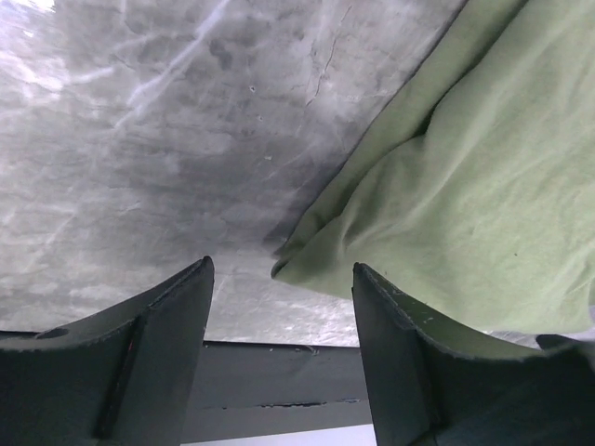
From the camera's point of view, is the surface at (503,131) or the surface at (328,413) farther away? That's the surface at (328,413).
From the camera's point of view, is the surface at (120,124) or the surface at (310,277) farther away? That's the surface at (310,277).
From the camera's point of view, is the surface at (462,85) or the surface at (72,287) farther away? That's the surface at (72,287).
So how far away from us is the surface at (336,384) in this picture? I'd say 0.277 meters.
